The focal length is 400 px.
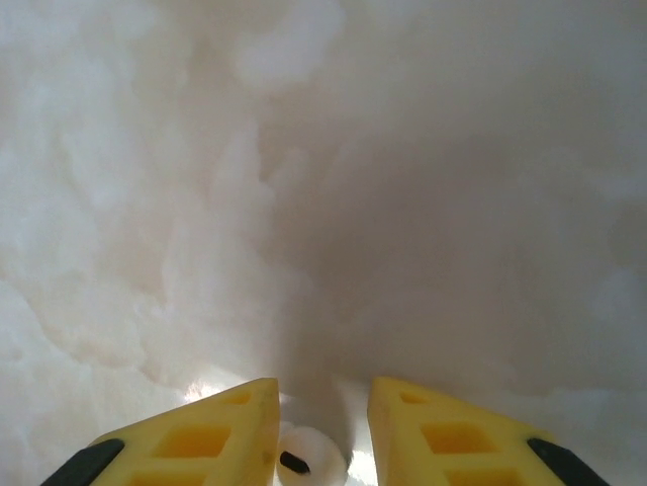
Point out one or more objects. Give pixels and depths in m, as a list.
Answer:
- loose earbud [308,461]: 0.092 m
- table [425,203]: 0.083 m

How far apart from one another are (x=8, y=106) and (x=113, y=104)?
0.04 metres

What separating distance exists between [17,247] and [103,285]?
0.03 m

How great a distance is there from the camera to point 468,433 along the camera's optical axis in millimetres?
70

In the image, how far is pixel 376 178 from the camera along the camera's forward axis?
8.5 centimetres

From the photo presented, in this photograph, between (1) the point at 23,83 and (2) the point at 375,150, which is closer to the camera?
(2) the point at 375,150

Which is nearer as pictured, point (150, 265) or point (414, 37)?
point (414, 37)

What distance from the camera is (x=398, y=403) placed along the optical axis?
0.08 metres

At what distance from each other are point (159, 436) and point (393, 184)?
0.06 m

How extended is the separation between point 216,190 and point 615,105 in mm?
83

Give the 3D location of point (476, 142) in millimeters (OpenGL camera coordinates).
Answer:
(31, 21, -79)

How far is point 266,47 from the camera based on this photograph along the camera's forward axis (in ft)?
0.29

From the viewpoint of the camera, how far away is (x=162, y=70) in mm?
94

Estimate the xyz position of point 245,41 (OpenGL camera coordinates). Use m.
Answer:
(-0.018, 0.046, -0.088)

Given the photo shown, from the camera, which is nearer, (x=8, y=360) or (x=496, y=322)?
(x=496, y=322)

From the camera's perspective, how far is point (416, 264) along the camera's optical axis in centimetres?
8.6

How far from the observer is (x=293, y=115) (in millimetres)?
88

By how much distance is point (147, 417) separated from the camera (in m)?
0.11
